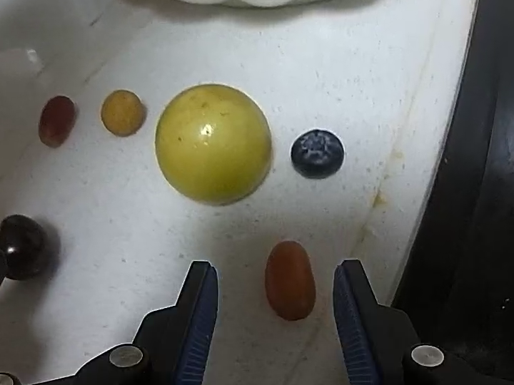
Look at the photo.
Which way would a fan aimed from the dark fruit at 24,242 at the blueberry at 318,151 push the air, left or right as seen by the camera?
Right.
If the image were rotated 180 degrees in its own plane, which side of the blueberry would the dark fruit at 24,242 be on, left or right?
Right.
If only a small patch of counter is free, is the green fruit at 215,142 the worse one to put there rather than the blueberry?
Yes.
